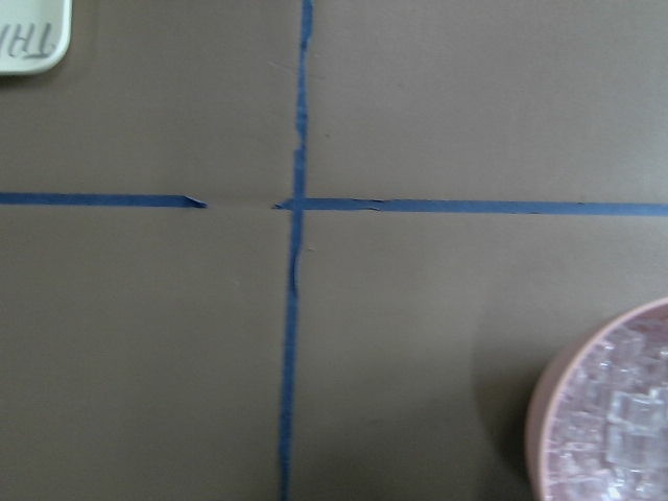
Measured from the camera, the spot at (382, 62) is 402mm away.
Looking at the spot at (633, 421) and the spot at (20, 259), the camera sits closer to the spot at (633, 421).
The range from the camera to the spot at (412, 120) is 398mm.
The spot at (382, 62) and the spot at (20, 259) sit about 334mm from each other.
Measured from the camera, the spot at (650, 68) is 405mm away.
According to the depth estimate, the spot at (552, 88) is 402mm from the camera.
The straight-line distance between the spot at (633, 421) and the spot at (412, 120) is 270mm.
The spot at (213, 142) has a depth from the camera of 394mm.
